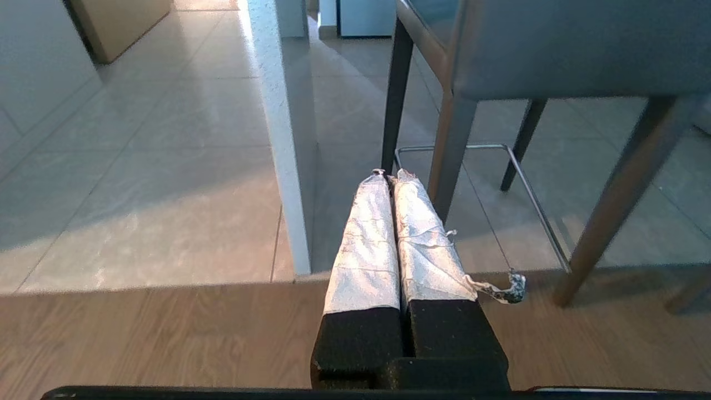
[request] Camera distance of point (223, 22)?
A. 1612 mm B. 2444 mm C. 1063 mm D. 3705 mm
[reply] B. 2444 mm
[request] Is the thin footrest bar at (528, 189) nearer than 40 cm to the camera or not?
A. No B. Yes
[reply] A. No
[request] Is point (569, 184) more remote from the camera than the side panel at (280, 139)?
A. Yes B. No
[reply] A. Yes
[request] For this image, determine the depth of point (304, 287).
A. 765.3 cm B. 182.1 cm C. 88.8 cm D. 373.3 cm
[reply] C. 88.8 cm
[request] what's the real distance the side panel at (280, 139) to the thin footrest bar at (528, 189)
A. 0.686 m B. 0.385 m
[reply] A. 0.686 m
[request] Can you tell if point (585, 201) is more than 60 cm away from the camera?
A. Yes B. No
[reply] A. Yes
